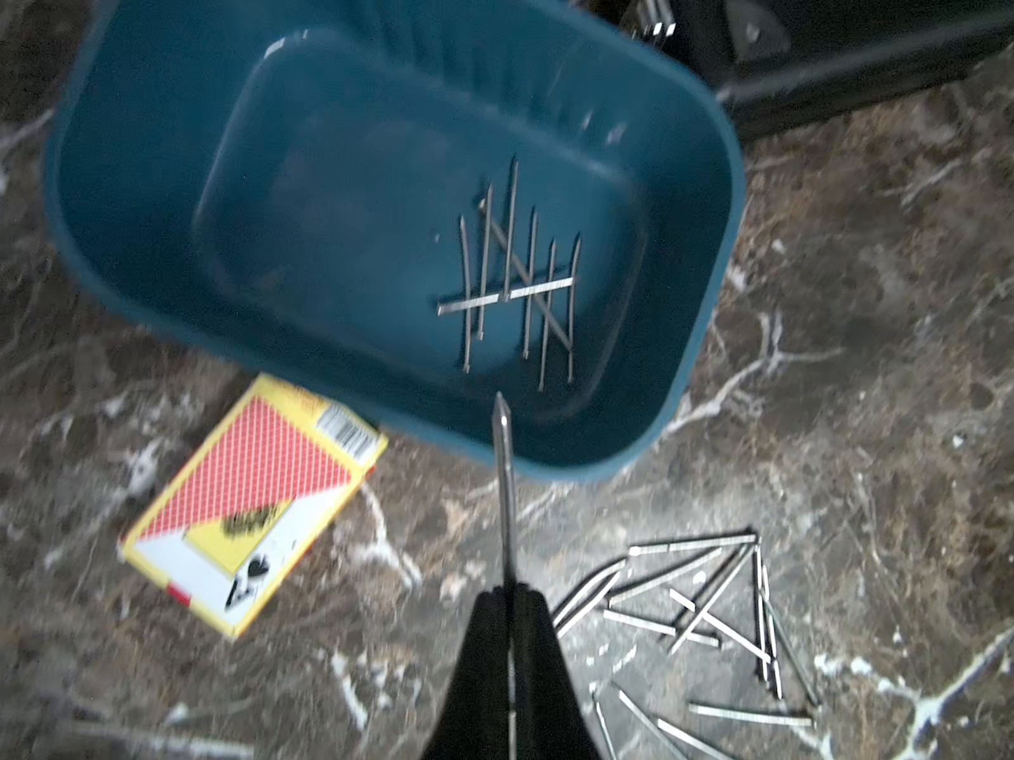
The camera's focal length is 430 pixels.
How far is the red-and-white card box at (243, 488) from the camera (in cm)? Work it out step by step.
True size ~ 6.6 cm
Edge pixels: (196, 451), (312, 544)
Size in the image = sqrt((312 - 196)**2 + (544 - 451)**2) = 149 px
Depth = focal length * true size / size in the image = 430 * 6.6 / 149 = 19.0 cm
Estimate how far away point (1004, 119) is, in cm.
26.0
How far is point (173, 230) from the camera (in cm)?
19.5
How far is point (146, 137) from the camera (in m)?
0.173
